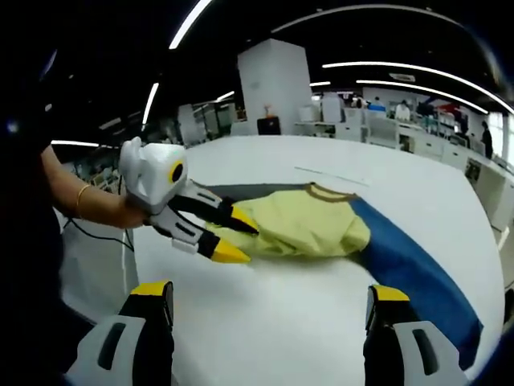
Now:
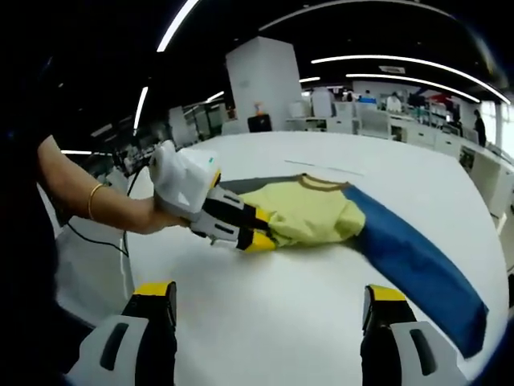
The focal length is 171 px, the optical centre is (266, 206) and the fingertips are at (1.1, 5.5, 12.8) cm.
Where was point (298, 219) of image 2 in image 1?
[304, 230]
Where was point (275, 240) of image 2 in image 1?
[279, 249]
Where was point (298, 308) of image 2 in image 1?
[300, 317]
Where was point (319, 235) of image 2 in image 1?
[325, 250]
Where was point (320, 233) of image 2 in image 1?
[326, 248]
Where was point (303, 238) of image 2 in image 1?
[309, 251]
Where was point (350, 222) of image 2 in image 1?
[356, 238]
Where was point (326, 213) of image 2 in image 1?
[332, 226]
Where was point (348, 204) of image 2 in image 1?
[355, 219]
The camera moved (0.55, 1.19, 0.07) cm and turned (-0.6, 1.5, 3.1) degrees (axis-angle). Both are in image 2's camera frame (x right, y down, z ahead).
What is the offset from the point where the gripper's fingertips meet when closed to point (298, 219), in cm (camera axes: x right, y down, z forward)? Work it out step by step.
Match in image 1: (304, 230)
Lens distortion: small
With the camera's turn undone = (304, 230) rotated by (0.6, -1.5, -3.1) degrees = (300, 226)
Parallax in y = 226 - 219 = 7 px, too small to triangulate
Estimated depth: about 24.4 cm
Right of the camera = (x - centre x) * depth / focal length = (298 - 266) * 24.4 / 171 = 4.6 cm
Down from the camera = (y - centre y) * depth / focal length = (219 - 206) * 24.4 / 171 = 1.9 cm
Offset = (right, down, depth) - fingertips = (4.6, 1.9, 24.4) - (1.1, 5.5, 12.8) = (3.5, -3.6, 11.6) cm
Would the fingertips close on that exact spot? no
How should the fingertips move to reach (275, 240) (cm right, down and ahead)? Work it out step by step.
Match in image 1: (279, 249)
Lens distortion: small
With the camera's turn undone = (279, 249) rotated by (0.6, -1.5, -3.1) degrees = (277, 246)
Parallax in y = 246 - 240 = 6 px, too small to triangulate
Estimated depth: about 25.8 cm
Right of the camera: about 1.4 cm
Down from the camera: about 5.3 cm
Offset = (right, down, depth) - fingertips = (1.4, 5.3, 25.8) - (1.1, 5.5, 12.8) = (0.3, -0.2, 13.0) cm
Would the fingertips close on that exact spot? no
